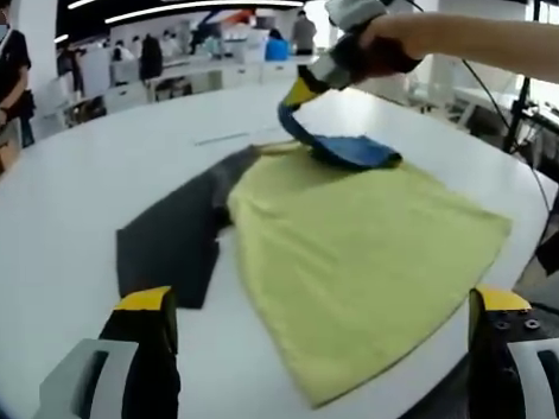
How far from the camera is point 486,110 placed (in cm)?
169.7

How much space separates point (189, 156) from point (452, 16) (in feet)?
1.672

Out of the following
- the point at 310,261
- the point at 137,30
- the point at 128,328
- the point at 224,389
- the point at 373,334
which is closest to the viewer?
the point at 128,328

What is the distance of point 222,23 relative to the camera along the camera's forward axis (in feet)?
14.802

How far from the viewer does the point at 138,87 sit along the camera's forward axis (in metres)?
1.734

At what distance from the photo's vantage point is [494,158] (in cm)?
45.9

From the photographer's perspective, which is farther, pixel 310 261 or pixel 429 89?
pixel 429 89

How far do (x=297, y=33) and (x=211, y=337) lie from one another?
16.011 feet

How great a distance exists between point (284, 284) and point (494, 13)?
17.185ft

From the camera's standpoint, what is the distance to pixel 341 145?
1.606ft

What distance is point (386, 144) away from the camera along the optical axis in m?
0.515

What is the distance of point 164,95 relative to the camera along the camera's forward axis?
3826 mm

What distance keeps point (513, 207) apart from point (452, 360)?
0.331 meters

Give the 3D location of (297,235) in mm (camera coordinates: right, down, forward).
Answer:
(21, 31, 296)

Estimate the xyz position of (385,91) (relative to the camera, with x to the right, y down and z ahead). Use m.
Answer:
(1.500, -1.708, 3.149)

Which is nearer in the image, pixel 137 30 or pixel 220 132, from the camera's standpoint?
pixel 220 132

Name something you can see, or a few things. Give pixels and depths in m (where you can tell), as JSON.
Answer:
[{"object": "blue sleeve", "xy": [343, 146], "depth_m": 0.485}, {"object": "black sleeve", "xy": [172, 240], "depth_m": 0.300}, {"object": "white table", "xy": [36, 227]}, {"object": "yellow T-shirt", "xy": [359, 252], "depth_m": 0.270}]

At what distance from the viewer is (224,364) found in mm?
180
